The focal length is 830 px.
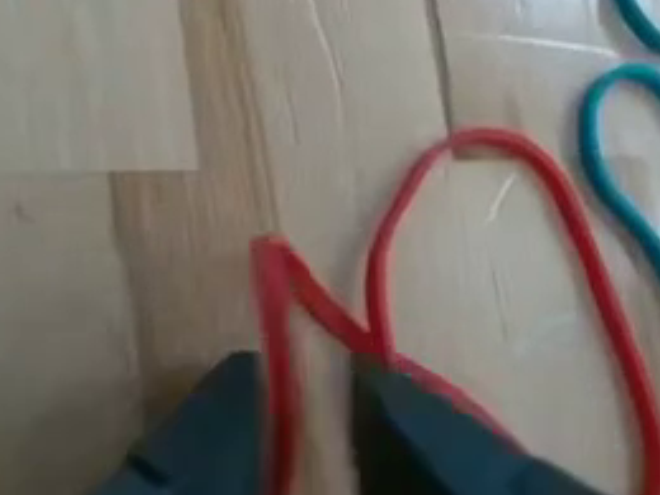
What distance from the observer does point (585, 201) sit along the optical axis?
14.8 cm

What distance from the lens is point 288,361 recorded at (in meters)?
0.114

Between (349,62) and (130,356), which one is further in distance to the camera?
(349,62)

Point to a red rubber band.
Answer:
(503, 288)

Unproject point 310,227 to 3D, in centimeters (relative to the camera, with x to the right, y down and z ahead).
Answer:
(-0.3, -0.3, 12.1)

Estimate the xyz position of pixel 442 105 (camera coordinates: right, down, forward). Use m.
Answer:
(0.018, -0.023, 0.137)

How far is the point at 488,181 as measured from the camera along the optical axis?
138mm

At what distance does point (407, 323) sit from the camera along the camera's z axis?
125 mm

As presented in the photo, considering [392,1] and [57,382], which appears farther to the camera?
[392,1]

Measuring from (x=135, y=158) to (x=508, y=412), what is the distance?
0.225ft

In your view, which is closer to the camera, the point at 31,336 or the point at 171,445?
the point at 171,445

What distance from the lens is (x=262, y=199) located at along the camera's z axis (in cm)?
11.8

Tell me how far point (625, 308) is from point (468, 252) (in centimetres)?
3.3

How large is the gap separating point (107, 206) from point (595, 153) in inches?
3.41

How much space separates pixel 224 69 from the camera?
0.391 feet

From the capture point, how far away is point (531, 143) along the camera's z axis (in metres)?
0.143

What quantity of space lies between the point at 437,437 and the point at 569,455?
2.43 inches

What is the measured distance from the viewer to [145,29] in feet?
0.375
